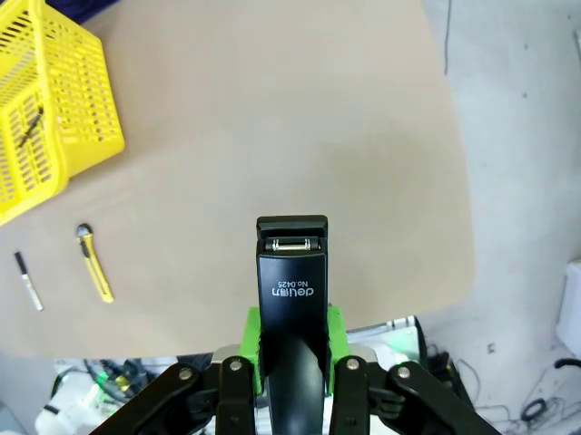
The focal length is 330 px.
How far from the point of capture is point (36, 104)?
0.419m

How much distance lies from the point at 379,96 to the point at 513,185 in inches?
47.87

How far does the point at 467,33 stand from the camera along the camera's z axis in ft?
3.528

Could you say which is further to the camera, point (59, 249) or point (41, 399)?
point (41, 399)

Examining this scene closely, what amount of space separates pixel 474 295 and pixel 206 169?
1.442 m

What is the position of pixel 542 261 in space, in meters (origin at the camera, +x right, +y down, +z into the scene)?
(1.265, 0.176, 1.309)

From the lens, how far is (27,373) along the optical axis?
1999 mm

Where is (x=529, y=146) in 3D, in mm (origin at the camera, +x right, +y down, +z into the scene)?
(1070, -360, 1170)

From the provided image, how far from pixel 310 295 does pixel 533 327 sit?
1940 millimetres

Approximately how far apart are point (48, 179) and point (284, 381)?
1.811 ft

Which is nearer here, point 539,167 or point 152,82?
point 152,82

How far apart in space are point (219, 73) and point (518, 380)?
2207mm

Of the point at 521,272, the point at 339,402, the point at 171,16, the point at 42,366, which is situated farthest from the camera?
the point at 42,366

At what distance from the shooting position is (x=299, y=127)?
0.409 m

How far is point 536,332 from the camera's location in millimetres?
1423

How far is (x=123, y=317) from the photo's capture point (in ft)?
1.727

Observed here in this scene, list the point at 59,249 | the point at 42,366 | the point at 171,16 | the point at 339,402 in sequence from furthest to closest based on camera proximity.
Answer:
the point at 42,366 → the point at 59,249 → the point at 171,16 → the point at 339,402

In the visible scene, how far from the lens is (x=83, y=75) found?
32.6cm

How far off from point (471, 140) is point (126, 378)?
1496 mm

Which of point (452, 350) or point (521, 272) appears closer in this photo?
point (521, 272)

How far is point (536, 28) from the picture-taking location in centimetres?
100.9

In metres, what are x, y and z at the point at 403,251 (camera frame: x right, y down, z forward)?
(0.158, 0.035, 0.445)

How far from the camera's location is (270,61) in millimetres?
387
